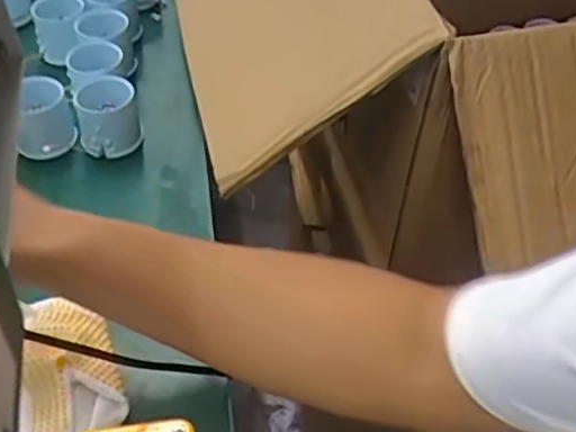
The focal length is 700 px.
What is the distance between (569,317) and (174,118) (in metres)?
0.443

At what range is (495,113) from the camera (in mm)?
463

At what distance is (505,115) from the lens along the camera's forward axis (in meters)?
0.465

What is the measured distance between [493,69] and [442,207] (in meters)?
0.132

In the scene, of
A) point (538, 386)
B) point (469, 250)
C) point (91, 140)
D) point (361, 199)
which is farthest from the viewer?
point (361, 199)

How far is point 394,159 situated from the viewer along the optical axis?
23.35 inches

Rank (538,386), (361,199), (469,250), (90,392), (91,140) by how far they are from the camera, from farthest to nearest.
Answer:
(361,199) → (91,140) → (469,250) → (90,392) → (538,386)

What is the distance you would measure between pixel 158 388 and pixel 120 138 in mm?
257

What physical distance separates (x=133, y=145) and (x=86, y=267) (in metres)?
0.278

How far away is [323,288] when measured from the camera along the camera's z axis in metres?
0.392

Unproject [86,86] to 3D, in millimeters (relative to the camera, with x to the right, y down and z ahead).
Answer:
(-183, -118, 636)

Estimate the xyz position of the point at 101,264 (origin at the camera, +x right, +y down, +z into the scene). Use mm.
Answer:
(-102, 27, 384)

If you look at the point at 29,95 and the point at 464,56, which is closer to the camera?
the point at 464,56

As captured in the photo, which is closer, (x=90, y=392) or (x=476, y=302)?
(x=476, y=302)

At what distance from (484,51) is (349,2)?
0.143 metres

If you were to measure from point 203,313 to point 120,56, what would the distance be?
14.11 inches

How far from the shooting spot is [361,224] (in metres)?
0.714

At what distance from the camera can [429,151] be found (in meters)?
0.532

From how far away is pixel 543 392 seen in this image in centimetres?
33.9

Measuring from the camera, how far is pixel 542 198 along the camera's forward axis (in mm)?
479

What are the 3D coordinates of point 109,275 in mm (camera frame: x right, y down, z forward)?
(-99, 33, 388)

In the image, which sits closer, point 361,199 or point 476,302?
point 476,302

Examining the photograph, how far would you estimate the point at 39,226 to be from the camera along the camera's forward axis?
1.241 feet
